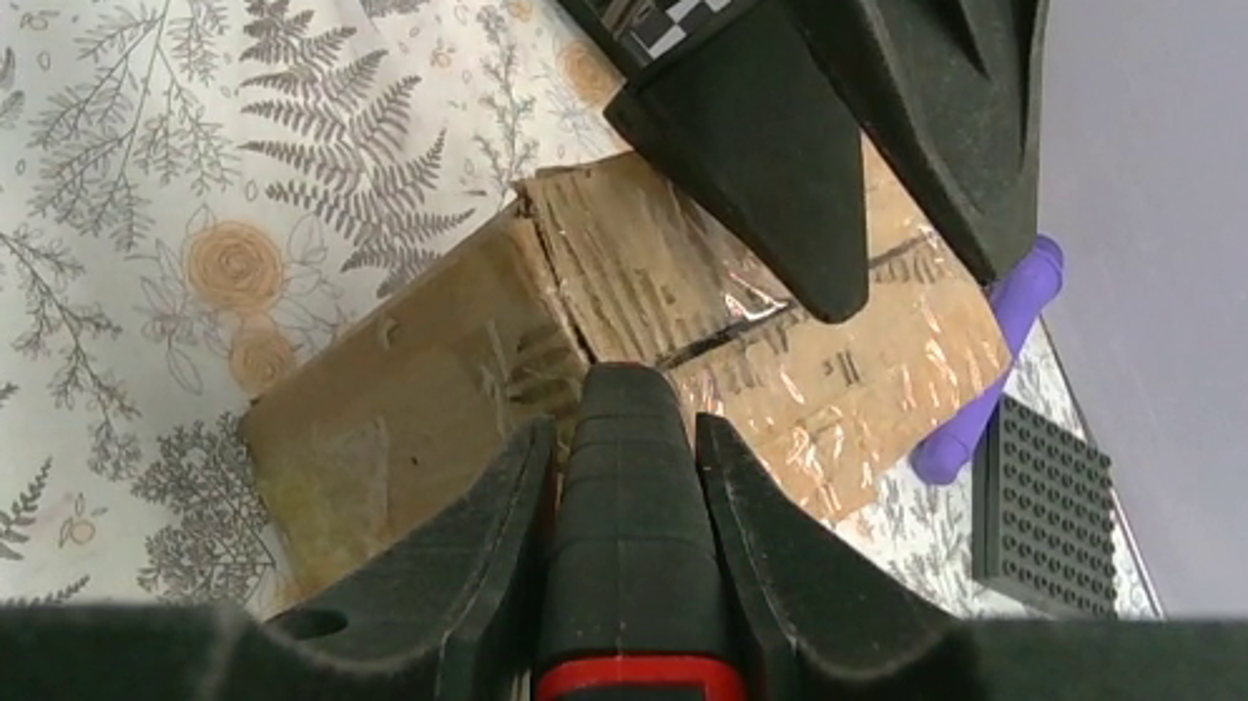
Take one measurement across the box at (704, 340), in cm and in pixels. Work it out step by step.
True span ≈ 25.8 cm
Endpoints: (255, 405), (984, 301)
Span in pixels = √((984 − 255)² + (405 − 301)²) = 736 px
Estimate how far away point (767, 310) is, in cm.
26.2
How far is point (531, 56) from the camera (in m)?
0.533
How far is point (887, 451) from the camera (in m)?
0.273
